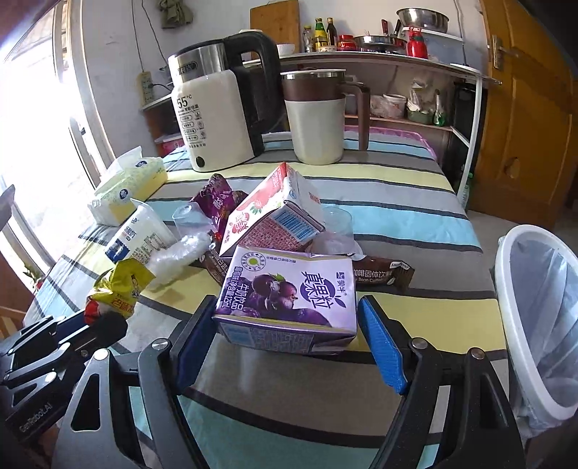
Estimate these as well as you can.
Report the depth value at the point at column 465, row 331. Report lengths in meters. Leave out the unit. -> 0.108
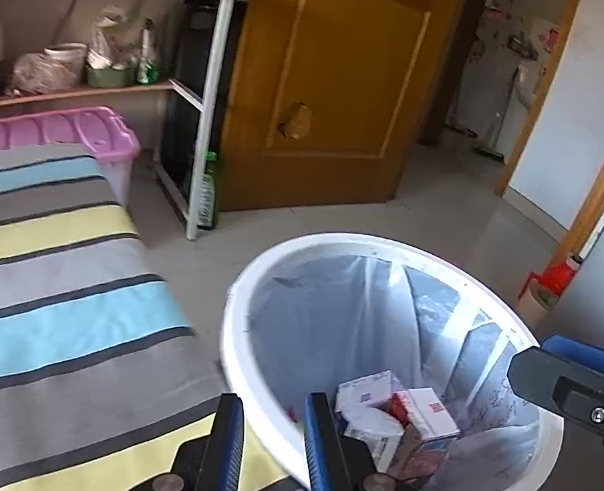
Report the depth value at the point at column 257, row 12. Report lengths in meters. Leave out the unit. -> 1.001
